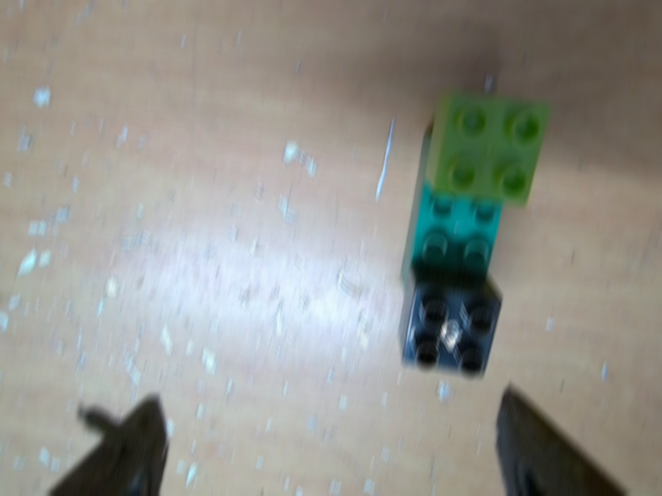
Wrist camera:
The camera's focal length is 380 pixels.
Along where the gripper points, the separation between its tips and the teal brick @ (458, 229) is 2.6 inches.
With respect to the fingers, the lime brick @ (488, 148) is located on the right.
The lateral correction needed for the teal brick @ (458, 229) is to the right.
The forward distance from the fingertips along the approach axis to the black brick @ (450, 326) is 1.7 inches.
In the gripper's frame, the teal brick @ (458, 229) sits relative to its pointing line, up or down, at 0.5 inches up.
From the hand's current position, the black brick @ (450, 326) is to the right.
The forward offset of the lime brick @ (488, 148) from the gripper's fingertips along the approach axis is 2.1 inches.
